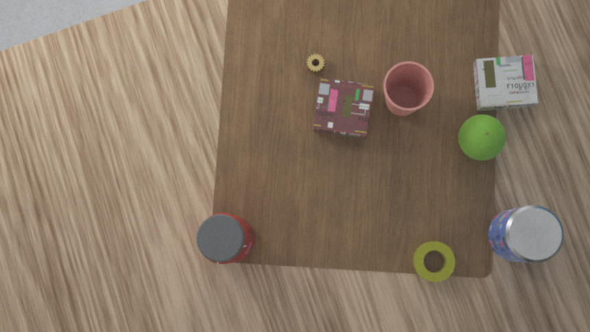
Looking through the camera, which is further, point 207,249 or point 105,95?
point 105,95

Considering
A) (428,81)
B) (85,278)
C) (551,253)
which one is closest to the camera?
(551,253)

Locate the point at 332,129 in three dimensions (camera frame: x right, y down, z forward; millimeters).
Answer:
(54, -53, 1006)

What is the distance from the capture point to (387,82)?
3.174 feet

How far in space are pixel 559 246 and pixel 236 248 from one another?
0.414 meters

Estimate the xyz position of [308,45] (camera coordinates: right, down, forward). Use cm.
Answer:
(2.1, -18.1, 105.2)

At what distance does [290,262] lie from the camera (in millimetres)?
1016

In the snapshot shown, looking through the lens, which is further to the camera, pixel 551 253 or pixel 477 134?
pixel 477 134

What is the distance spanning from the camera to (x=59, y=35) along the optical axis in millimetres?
1077

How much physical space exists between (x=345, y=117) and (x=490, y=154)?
0.685 feet

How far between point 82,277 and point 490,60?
0.675 meters

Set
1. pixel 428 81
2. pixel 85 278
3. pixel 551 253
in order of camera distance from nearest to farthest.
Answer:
pixel 551 253 < pixel 428 81 < pixel 85 278

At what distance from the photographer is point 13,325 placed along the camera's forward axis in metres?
1.028

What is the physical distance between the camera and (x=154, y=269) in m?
1.027

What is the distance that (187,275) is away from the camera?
1.023 meters

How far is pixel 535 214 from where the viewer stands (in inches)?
35.31

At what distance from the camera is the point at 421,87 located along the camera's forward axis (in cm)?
99.3

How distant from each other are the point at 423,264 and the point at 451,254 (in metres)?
0.042

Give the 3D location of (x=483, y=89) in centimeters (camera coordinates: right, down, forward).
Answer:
(27.1, -10.9, 100.2)

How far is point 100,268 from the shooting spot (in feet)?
3.383

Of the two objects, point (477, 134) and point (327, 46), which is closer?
point (477, 134)

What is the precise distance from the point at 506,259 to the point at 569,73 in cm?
29.0

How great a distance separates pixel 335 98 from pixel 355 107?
1.22 inches
